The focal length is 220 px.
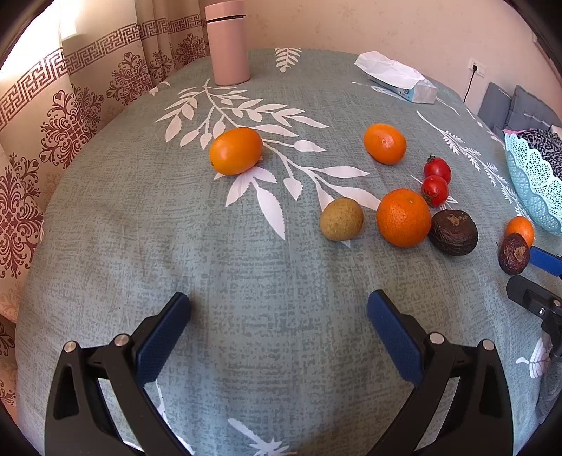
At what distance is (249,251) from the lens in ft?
0.42

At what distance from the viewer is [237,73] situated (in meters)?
0.29

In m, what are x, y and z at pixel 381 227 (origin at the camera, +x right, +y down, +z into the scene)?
(0.067, -0.003, 0.129)

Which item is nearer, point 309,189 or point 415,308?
point 415,308

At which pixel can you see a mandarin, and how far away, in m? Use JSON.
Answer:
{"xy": [403, 216], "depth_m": 0.116}

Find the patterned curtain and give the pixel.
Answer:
(53, 116)

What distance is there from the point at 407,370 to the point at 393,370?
0.04 metres

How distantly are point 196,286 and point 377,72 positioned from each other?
0.43 meters

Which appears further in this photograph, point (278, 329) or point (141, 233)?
point (141, 233)

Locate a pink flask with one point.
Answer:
(227, 42)

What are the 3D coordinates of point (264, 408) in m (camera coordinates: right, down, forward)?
(-0.007, 0.085, 0.079)

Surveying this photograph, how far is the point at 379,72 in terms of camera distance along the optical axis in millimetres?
281

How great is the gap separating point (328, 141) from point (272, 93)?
0.14 metres

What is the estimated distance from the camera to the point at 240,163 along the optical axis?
15.6cm

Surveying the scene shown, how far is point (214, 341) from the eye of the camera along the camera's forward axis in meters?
0.10

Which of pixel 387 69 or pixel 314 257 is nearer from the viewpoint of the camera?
pixel 314 257

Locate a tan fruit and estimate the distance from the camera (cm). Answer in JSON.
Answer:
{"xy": [341, 218], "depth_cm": 12.1}

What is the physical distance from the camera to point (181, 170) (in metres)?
0.18

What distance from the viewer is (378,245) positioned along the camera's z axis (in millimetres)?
133

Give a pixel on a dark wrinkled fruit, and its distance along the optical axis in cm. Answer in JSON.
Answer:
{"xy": [453, 232], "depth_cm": 11.4}

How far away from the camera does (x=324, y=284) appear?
117mm

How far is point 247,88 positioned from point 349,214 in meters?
0.28
